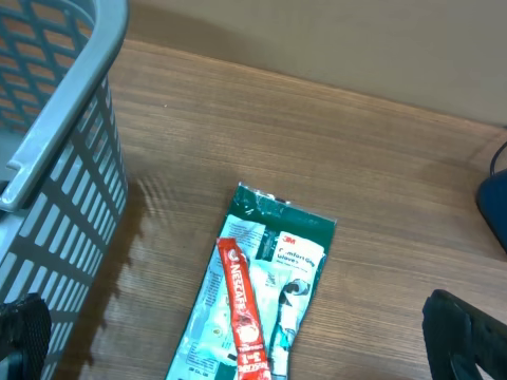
- the grey lattice basket near (17,179) offset from the fingertips along pointing direction: 6.6 cm
- Up/down to aim the fingers at the grey lattice basket near (17,179) (camera frame): up
- L/R of the green plastic packet near (282,235) w.r.t. gripper: right
- the grey lattice basket near (17,179) side relative to gripper (left/right): left
